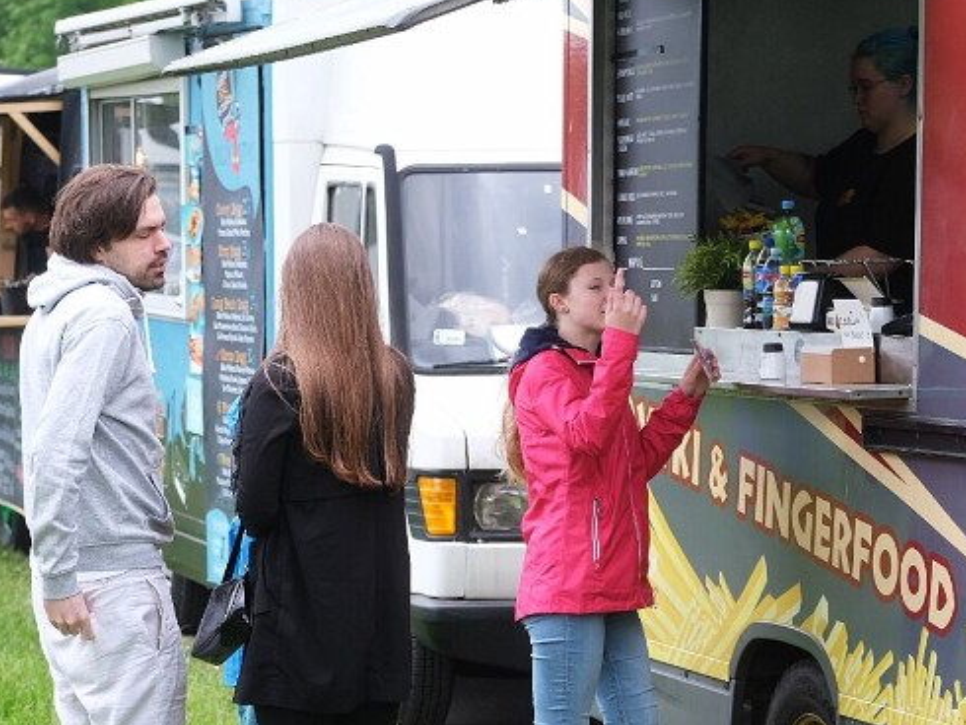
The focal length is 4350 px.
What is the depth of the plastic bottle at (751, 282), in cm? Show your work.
Opposite edges: (752, 238), (750, 328)
Physical span ≈ 24.6 cm
Apparent span = √((752 - 750)² + (328 - 238)²) = 90 px
Distance = focal length × physical span / apparent span = 4350 × 24.6 / 90 = 1189.0 cm
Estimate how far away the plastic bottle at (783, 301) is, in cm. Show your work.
Opposite edges: (788, 264), (776, 329)
Physical span ≈ 17.5 cm
Apparent span = √((788 - 776)² + (329 - 264)²) = 66 px
Distance = focal length × physical span / apparent span = 4350 × 17.5 / 66 = 1153.4 cm
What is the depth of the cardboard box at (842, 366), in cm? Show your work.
Opposite edges: (799, 366), (876, 366)
Physical span ≈ 18.7 cm
Apparent span = 876 - 799 = 77 px
Distance = focal length × physical span / apparent span = 4350 × 18.7 / 77 = 1056.4 cm
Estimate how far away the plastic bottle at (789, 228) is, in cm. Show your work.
Opposite edges: (789, 199), (789, 265)
Physical span ≈ 17.6 cm
Apparent span = 265 - 199 = 66 px
Distance = focal length × physical span / apparent span = 4350 × 17.6 / 66 = 1160.0 cm
